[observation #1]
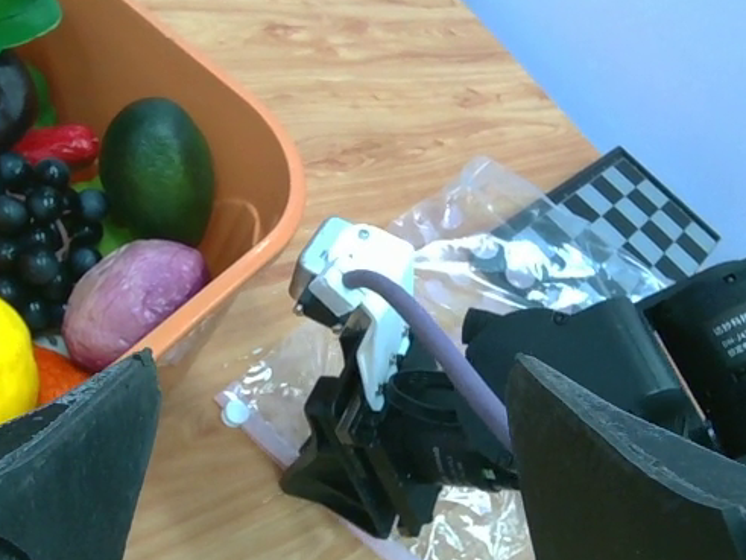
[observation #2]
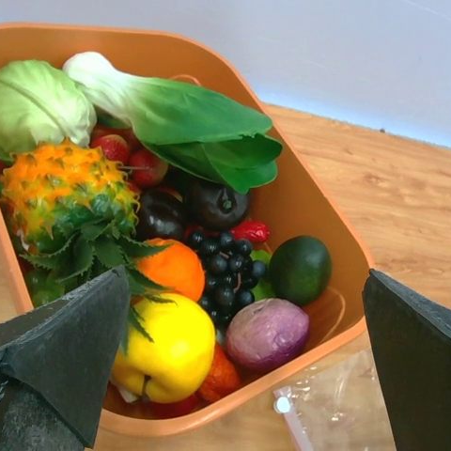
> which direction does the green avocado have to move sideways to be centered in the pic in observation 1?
Right.
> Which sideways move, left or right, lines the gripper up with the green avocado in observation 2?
Right.
